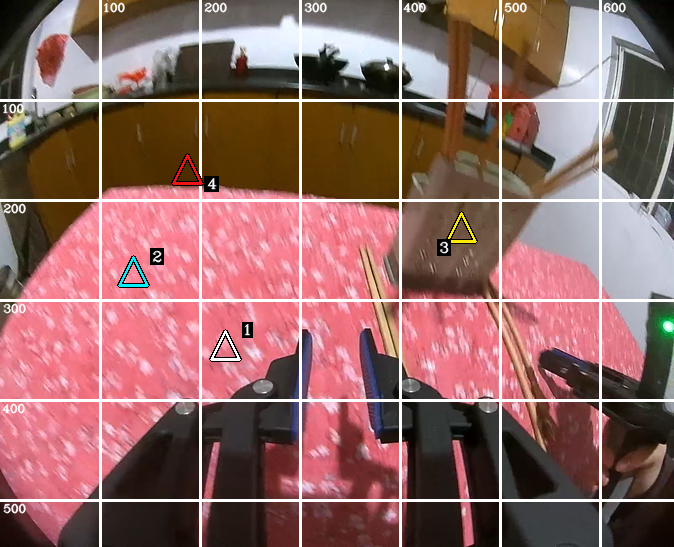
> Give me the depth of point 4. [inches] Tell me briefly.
It's roughly 46.6 in from the lens.
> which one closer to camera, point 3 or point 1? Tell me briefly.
Point 1, I think.
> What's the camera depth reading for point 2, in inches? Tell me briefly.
Approximately 8.4 in.
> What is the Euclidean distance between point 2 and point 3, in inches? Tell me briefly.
Roughly 13.2 in.
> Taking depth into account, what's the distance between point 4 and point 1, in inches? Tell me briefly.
It comes to 55.0 in.
